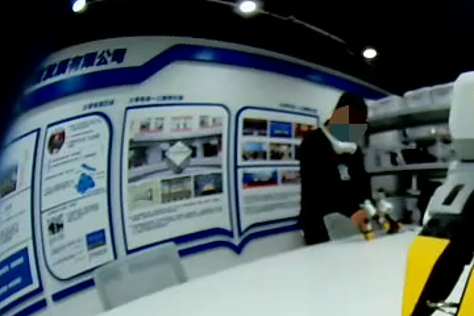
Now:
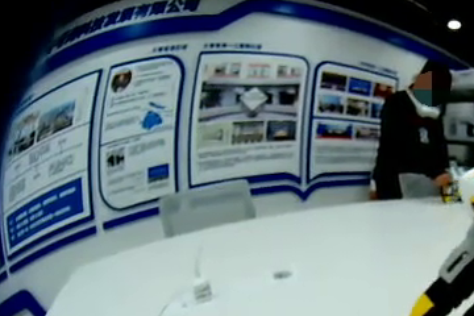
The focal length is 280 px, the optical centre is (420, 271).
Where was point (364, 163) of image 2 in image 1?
[292, 208]
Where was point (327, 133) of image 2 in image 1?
[253, 182]
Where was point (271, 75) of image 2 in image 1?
[194, 127]
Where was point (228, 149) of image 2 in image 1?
[159, 209]
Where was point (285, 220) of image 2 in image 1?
[211, 282]
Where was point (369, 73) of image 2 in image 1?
[289, 114]
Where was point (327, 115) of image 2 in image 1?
[251, 163]
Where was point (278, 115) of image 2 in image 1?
[204, 168]
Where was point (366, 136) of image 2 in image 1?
[292, 179]
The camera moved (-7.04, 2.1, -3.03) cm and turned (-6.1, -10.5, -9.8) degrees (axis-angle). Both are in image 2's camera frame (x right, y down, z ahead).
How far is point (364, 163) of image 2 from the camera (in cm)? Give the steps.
Match in image 1: (292, 208)
Lens distortion: too large to triangulate
Depth by eye ≈ 250.9 cm
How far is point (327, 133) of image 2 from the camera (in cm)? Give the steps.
Match in image 1: (253, 182)
Lens distortion: too large to triangulate
Depth by eye ≈ 209.9 cm
